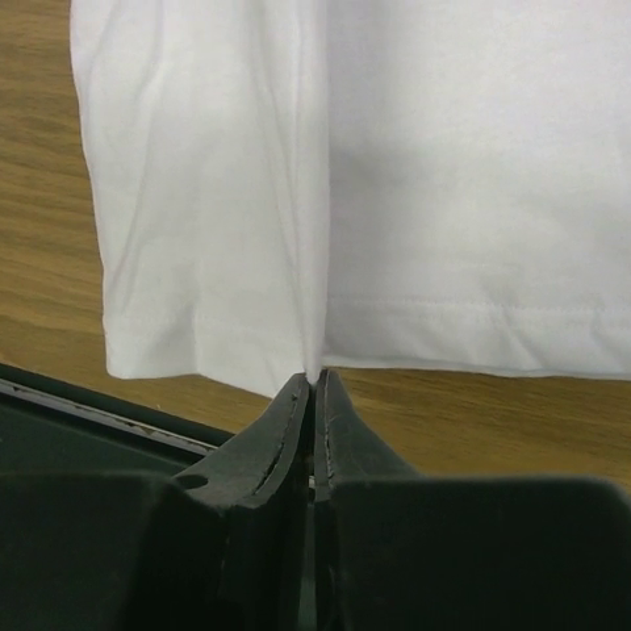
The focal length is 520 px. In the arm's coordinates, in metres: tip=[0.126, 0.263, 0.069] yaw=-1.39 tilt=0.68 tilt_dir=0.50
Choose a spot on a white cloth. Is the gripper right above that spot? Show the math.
White cloth: at (502, 187)
Spot straight below the gripper: (346, 348)
Error right in the picture: about 0.050 m
Error up in the picture: about 0.055 m
Picture right, in the arm's axes = (cos(yaw), sin(yaw)) = (cos(-1.39), sin(-1.39)) = (0.180, -0.984)
Picture up, in the arm's axes = (-sin(yaw), cos(yaw)) = (0.984, 0.180)
Move = error right * picture right + error up * picture up = 0.050 * (0.180, -0.984) + 0.055 * (0.984, 0.180) = (0.063, -0.039) m
New position = tip + move = (0.126, 0.263) + (0.063, -0.039) = (0.189, 0.224) m
Distance to move = sqrt(0.063^2 + (-0.039)^2) = 0.074 m
Lined up (within 0.02 m)? 0.074 >= 0.02, so no
